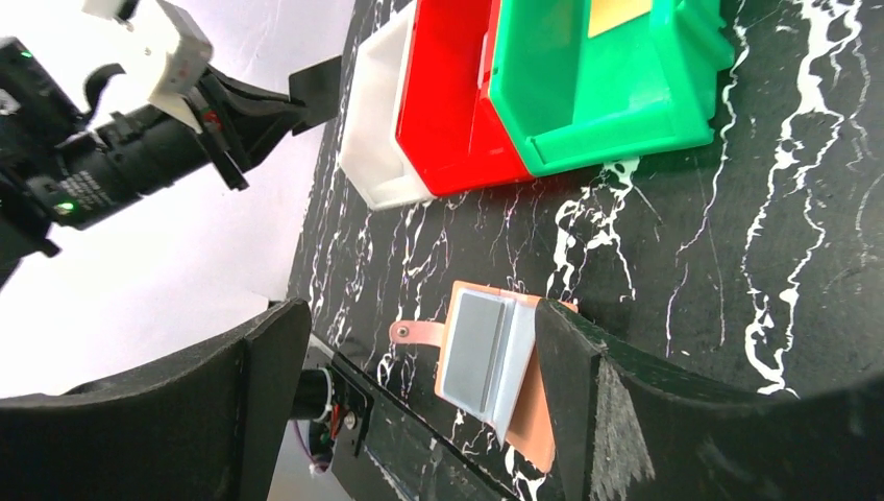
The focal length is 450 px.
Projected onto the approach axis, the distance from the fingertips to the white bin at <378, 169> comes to 12.6 inches.
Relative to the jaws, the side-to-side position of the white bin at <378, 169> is 2.4 inches to the left.
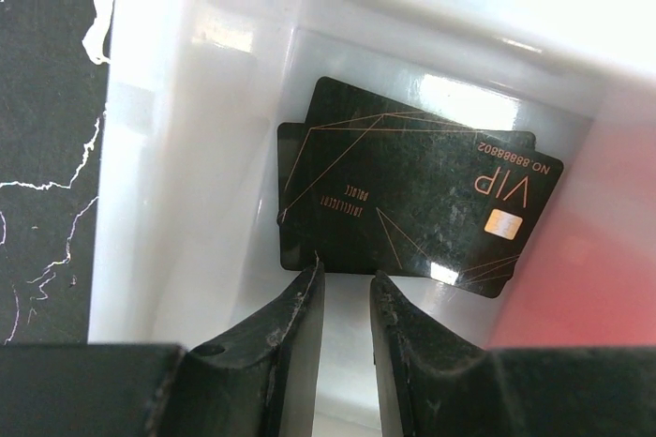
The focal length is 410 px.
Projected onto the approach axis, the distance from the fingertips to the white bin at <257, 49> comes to 1.8 inches.
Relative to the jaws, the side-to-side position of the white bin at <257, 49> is 1.1 inches to the left.
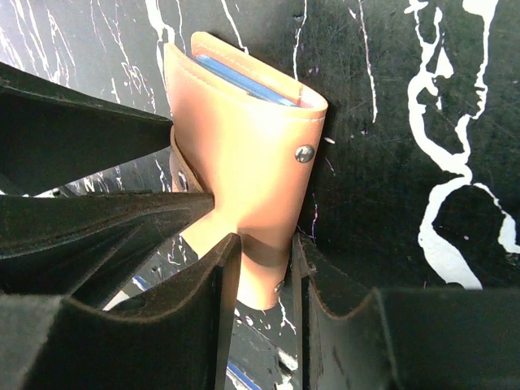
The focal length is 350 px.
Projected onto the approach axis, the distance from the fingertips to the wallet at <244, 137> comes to 0.4 inches.
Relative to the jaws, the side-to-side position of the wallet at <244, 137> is 0.2 inches to the left.
